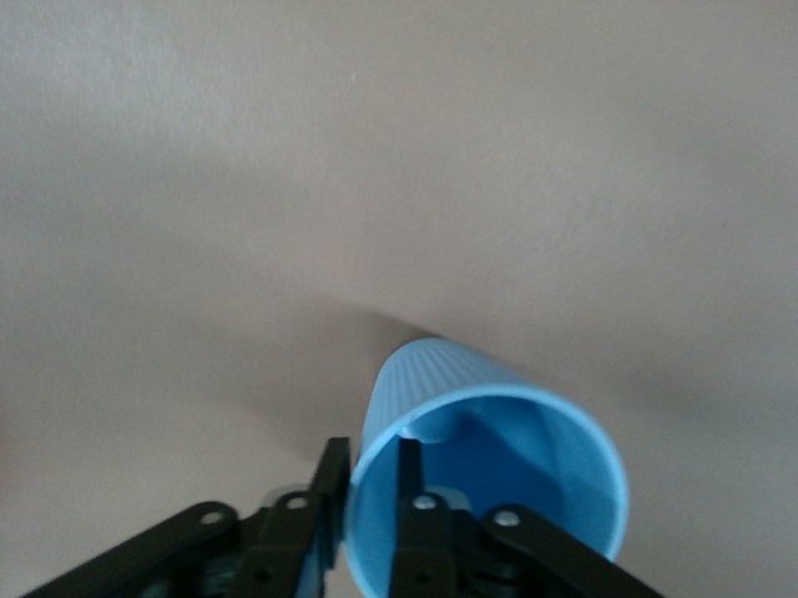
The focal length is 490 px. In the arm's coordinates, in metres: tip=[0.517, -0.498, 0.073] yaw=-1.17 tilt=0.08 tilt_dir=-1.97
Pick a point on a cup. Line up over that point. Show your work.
Cup: at (503, 441)
Spot straight below the gripper: (372, 486)
Error right in the image ≈ 0.058 m
Error up in the image ≈ -0.008 m (measured parallel to the ground, though from here the point appears above the landing spot)
Image right, in the arm's axes = (cos(yaw), sin(yaw)) = (cos(-1.17), sin(-1.17)) = (0.390, -0.921)
Image up, in the arm's axes = (-sin(yaw), cos(yaw)) = (0.921, 0.390)
Move = error right × image right + error up × image up = 0.058 × (0.390, -0.921) + (-0.008) × (0.921, 0.390) = (0.015, -0.057) m
Goal = tip + move = (0.517, -0.498) + (0.015, -0.057) = (0.532, -0.555) m
Distance to move = √(0.015² + (-0.057)²) = 0.059 m
Lined up already (within 0.02 m)? 0.059 ≥ 0.02, so no
